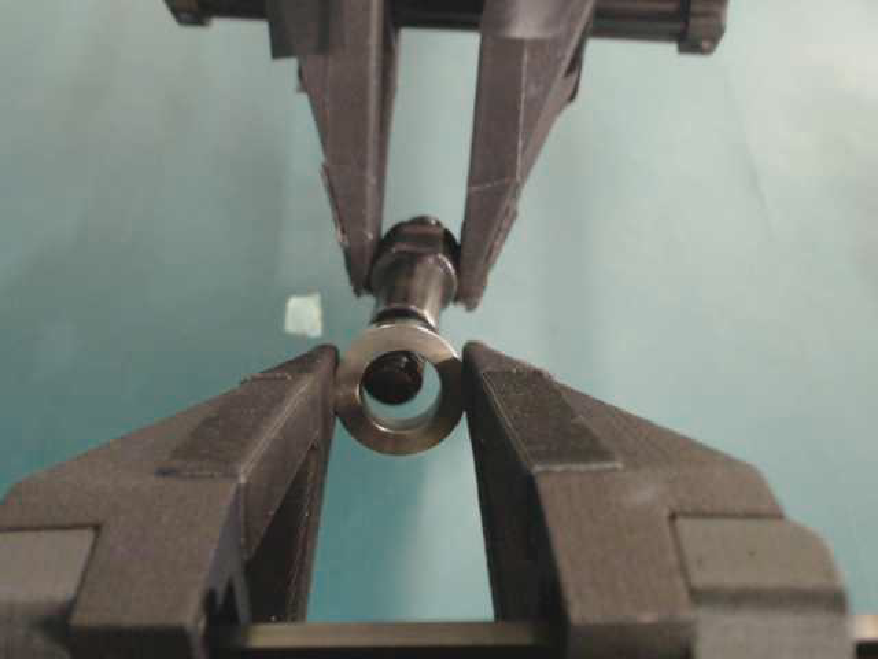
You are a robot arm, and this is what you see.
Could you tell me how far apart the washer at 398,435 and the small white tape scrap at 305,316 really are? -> around 11.8cm
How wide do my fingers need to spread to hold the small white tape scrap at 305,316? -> around 1.2cm
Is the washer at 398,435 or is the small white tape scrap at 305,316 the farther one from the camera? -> the small white tape scrap
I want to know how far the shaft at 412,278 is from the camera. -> around 16.2cm
